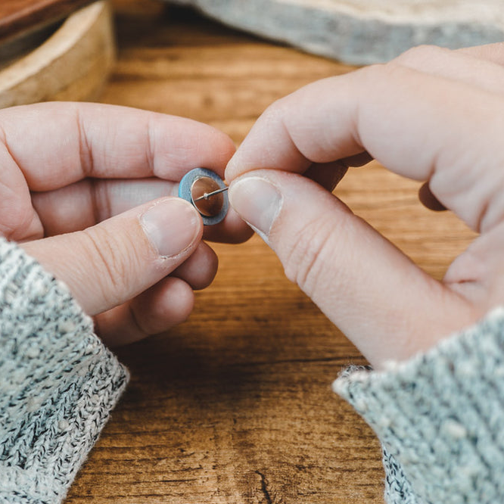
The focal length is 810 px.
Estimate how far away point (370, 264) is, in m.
0.13
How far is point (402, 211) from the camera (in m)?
0.20
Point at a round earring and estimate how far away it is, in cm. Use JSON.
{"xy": [205, 194], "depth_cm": 16.2}
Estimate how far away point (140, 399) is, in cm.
15.8
